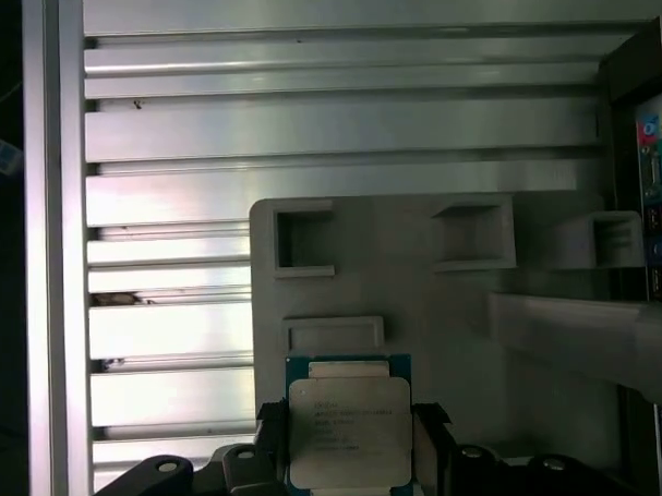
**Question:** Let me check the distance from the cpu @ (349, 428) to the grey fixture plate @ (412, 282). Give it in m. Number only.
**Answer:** 0.128

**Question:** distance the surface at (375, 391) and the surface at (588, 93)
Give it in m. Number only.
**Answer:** 0.246

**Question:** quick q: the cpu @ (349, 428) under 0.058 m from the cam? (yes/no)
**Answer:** No.

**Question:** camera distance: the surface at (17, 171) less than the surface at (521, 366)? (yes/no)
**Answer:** No.

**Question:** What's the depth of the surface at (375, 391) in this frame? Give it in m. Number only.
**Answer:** 0.145

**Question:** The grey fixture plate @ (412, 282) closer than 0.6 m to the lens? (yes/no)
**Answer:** Yes.

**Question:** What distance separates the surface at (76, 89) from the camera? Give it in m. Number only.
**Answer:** 0.262

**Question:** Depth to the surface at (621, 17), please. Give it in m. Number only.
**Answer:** 0.277

